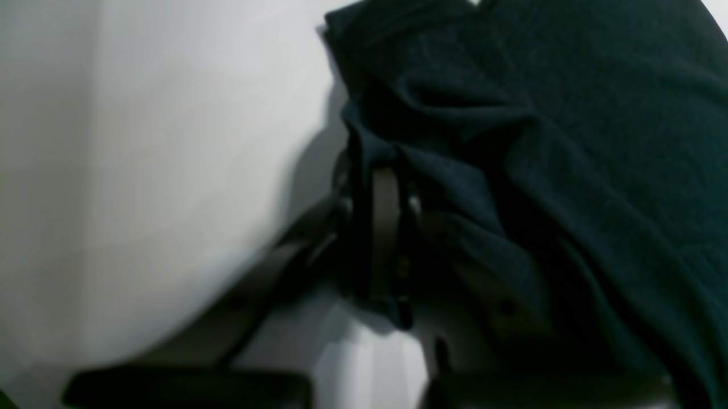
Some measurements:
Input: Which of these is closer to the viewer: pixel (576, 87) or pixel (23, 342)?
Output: Pixel (23, 342).
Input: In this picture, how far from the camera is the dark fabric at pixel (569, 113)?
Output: Around 146 mm.
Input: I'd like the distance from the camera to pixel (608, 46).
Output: Around 150 mm.
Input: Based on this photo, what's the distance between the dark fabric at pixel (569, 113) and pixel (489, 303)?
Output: Around 128 mm.
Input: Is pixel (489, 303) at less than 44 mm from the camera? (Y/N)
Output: N.
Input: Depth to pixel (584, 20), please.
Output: Around 149 mm.
